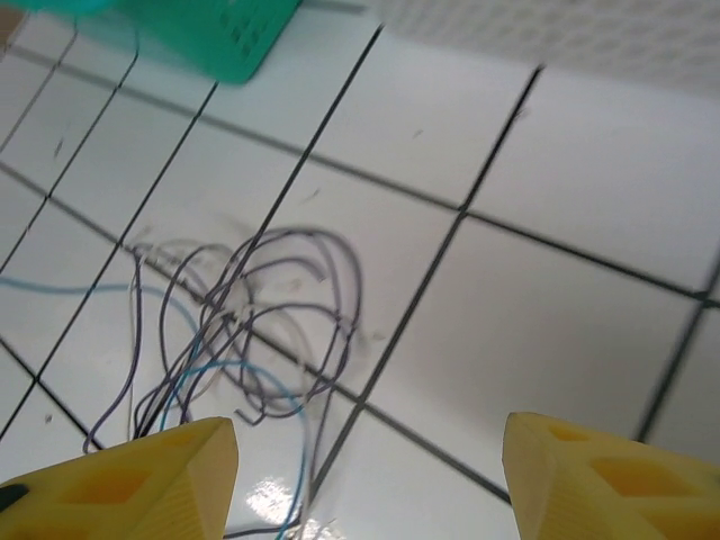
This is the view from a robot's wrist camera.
less depth (the point at (438,223) vs the point at (63,270)):
point at (438,223)
less depth (the point at (320,68) vs the point at (509,185)):
point at (509,185)
less depth (the point at (397,44) vs the point at (397,309)):
point at (397,309)
